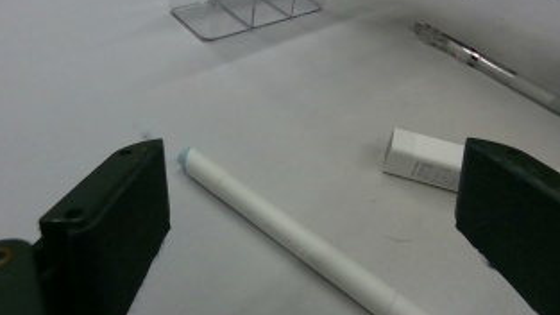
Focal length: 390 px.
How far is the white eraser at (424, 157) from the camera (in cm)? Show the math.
Physical size ~ 2.3 cm
Edges: (418, 179), (430, 138)
Size in pixels = sqrt((430 - 418)**2 + (179 - 138)**2) = 43 px
Depth = focal length * physical size / size in pixels = 390 * 2.3 / 43 = 20.9 cm
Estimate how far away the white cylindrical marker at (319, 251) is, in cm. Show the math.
Physical size ~ 1.2 cm
Edges: (310, 265), (327, 242)
Size in pixels = sqrt((327 - 310)**2 + (265 - 242)**2) = 29 px
Depth = focal length * physical size / size in pixels = 390 * 1.2 / 29 = 16.1 cm
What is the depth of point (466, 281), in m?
0.173
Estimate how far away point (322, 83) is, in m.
0.271
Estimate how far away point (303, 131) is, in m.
0.232
